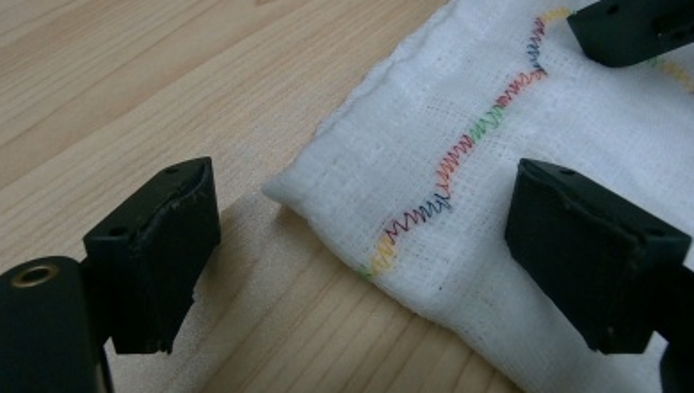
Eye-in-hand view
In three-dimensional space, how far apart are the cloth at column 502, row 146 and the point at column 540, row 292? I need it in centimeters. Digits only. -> 3.5
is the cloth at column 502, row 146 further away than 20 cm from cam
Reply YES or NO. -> NO
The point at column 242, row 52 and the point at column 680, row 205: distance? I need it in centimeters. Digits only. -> 12.8
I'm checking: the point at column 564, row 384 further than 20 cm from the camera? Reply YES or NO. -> NO
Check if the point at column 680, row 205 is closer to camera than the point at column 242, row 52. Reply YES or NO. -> YES
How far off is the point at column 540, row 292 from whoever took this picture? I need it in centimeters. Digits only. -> 8.4
